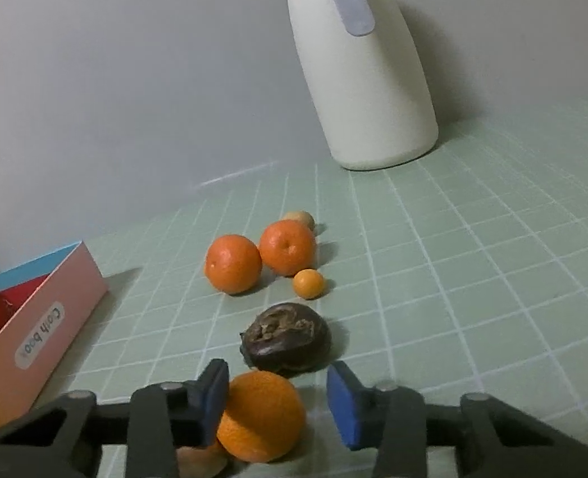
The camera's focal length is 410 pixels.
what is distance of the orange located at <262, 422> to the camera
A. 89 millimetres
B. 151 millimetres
B.
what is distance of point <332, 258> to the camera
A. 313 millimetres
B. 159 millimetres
A.
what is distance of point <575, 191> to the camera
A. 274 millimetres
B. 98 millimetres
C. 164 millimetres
A.
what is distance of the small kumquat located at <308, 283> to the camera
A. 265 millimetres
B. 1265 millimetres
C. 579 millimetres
A.
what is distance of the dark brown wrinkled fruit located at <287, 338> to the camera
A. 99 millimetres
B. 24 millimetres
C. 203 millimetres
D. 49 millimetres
C.
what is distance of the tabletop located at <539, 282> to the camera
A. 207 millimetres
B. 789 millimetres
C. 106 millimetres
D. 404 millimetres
A.
